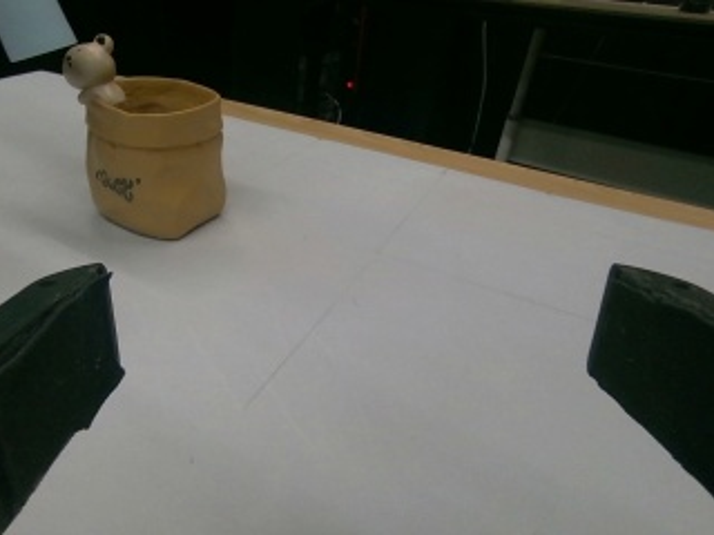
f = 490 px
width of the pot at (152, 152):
7.6 centimetres
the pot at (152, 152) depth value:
25.9 centimetres
